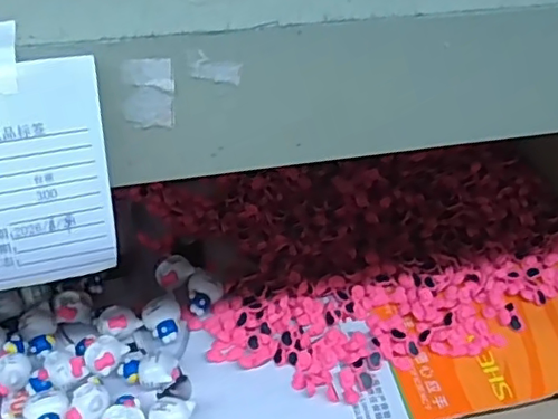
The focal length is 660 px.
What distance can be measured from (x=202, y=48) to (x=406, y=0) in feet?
0.24

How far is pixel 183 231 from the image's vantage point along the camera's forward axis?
50.9 centimetres

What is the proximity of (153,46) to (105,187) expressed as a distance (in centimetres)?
4.8

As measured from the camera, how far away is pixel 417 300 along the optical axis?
1.524ft

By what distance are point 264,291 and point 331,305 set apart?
0.05m

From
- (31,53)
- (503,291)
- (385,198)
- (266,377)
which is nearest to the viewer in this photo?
(31,53)

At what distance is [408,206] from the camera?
527 millimetres

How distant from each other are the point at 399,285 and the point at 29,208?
31.8 cm

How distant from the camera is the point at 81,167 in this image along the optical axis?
20.8 cm

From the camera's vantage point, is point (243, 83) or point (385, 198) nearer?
point (243, 83)

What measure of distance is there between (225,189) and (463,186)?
195mm

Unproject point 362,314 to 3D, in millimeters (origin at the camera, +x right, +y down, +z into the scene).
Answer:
(58, 73, 459)

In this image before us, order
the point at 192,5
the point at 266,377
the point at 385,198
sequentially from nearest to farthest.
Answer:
1. the point at 192,5
2. the point at 266,377
3. the point at 385,198

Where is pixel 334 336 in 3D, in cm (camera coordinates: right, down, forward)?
(3.8, 8.6, 44.3)

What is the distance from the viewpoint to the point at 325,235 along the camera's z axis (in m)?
0.50

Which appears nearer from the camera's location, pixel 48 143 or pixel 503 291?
pixel 48 143

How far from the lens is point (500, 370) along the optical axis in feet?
1.42

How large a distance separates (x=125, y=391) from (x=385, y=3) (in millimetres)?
287

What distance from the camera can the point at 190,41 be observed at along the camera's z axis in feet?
0.69

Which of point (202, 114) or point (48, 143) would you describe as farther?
point (202, 114)

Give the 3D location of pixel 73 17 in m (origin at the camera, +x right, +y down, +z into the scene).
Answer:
(-0.066, -0.062, 0.211)

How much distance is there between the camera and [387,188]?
0.54 m

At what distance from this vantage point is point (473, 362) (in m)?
0.43
